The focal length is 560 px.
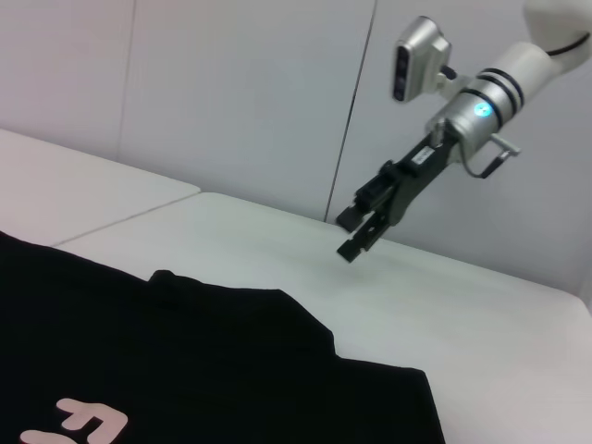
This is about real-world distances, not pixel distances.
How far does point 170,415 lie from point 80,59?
75.6 cm

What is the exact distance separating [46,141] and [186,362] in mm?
721

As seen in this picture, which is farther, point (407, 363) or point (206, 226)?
point (206, 226)

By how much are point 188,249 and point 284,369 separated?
264 millimetres

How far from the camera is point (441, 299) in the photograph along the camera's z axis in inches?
26.73

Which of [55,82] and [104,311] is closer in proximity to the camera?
[104,311]

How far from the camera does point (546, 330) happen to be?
0.649m

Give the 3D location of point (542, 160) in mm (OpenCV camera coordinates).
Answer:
(358, -93, 806)

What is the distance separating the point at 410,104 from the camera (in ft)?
2.750

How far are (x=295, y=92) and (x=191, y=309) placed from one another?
1.581 ft

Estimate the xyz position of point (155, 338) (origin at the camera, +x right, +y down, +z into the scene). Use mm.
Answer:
(-105, 89, 446)

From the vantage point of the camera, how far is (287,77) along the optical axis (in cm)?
87.1

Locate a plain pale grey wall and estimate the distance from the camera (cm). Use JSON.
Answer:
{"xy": [231, 83], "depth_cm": 89.5}

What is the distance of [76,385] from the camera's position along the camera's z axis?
373mm

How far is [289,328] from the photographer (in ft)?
1.621

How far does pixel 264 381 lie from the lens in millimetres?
418

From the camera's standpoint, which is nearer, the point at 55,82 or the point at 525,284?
the point at 525,284

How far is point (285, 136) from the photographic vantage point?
896 millimetres
